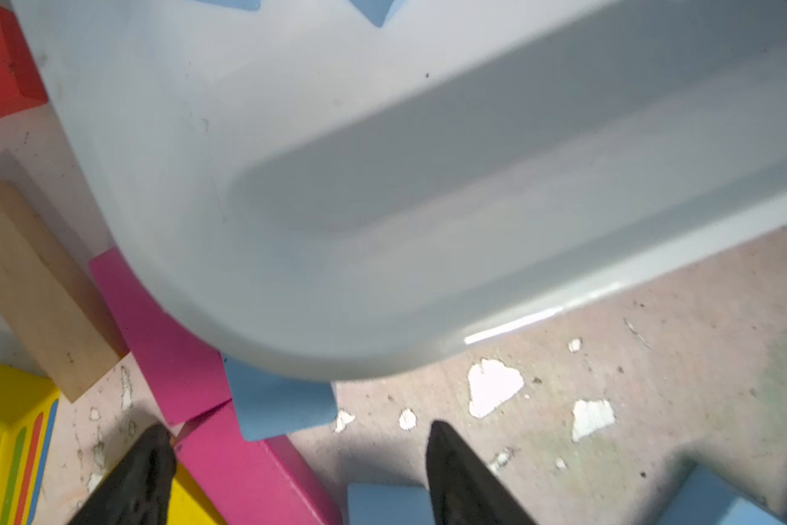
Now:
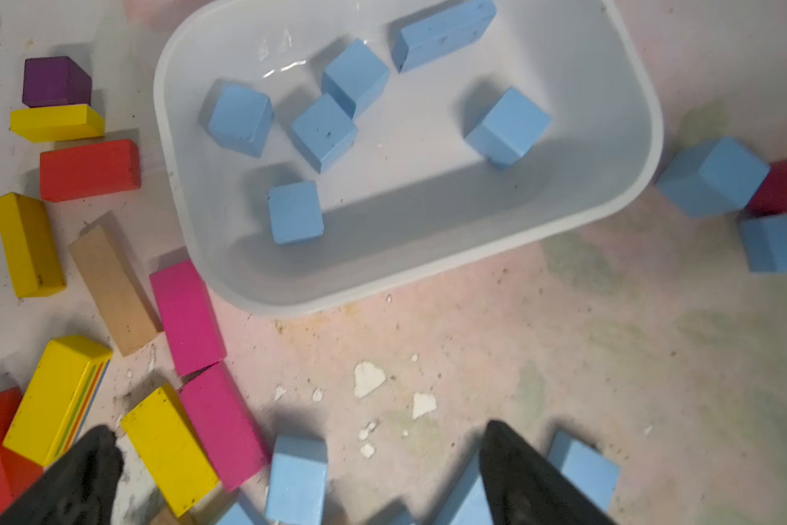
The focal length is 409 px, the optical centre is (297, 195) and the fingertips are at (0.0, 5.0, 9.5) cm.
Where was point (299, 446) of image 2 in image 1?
[384, 497]
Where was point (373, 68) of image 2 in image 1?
out of view
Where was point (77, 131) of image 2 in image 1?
out of view
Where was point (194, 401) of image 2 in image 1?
[202, 462]
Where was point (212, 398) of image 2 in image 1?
[230, 454]
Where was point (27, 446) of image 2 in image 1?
out of view
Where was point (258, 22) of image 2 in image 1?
out of view
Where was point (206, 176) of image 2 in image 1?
[149, 66]
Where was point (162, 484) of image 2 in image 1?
out of view
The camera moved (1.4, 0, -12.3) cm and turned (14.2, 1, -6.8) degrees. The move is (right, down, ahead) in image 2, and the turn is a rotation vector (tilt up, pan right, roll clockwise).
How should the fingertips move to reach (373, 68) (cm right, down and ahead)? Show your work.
In image 1: out of view, so can't triangulate
Depth ≈ 25.0 cm
Right of the camera ≈ 4.7 cm
Down from the camera ≈ -7.3 cm
Offset = (right, down, depth) − fingertips = (4.7, -7.3, 25.0) − (0.0, 5.0, 9.5) = (4.7, -12.3, 15.5) cm
Would closing now pinch that exact spot? no
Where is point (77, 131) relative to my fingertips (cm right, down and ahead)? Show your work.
In image 1: out of view, so can't triangulate
Depth ≈ 27.1 cm
Right of the camera ≈ -14.5 cm
Down from the camera ≈ -4.0 cm
Offset = (right, down, depth) − fingertips = (-14.5, -4.0, 27.1) − (0.0, 5.0, 9.5) = (-14.5, -9.0, 17.6) cm
Would closing now pinch that exact spot? no
